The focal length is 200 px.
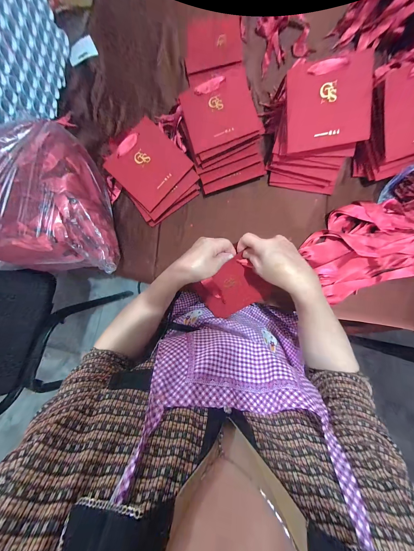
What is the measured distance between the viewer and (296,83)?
1.201 feet

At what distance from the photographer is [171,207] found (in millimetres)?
455

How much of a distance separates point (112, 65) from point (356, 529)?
3.077 feet

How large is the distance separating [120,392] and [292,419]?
0.646 ft

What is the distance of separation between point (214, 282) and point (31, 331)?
0.84 meters

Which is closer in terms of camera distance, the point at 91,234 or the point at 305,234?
the point at 91,234

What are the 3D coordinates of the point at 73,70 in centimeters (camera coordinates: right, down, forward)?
(-36.3, -55.6, 54.7)

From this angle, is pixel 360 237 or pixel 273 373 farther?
pixel 360 237

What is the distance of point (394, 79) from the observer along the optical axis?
1.144 feet

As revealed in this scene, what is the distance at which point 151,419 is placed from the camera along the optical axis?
0.19 meters

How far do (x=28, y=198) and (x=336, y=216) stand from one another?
1.957ft

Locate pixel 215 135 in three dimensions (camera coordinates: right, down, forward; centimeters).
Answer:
(1.7, -29.1, 41.6)

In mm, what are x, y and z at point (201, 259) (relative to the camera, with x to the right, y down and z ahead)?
(-10, -26, 324)

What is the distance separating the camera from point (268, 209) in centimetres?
46.1

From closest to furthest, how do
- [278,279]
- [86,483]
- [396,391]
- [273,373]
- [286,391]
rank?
1. [86,483]
2. [286,391]
3. [273,373]
4. [278,279]
5. [396,391]

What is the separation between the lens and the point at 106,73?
0.54 meters

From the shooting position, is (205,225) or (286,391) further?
(205,225)

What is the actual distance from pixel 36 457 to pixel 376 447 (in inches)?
13.52

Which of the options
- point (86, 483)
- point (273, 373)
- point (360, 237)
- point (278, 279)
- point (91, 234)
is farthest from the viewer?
point (360, 237)

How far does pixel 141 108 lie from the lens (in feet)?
1.73

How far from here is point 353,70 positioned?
1.155ft

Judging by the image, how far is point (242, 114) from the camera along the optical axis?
0.41 meters

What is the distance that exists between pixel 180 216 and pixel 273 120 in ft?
1.06
